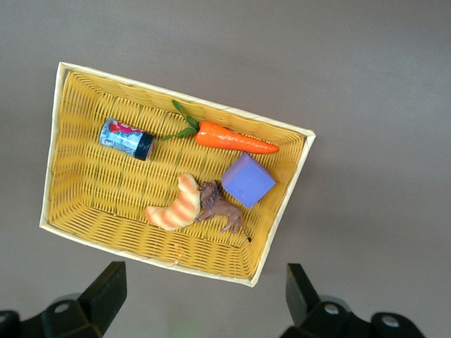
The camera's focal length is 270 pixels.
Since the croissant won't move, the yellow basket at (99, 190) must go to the right in the image to meet it.
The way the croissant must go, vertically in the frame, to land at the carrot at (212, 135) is up.
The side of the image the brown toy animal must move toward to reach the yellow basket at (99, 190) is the left.
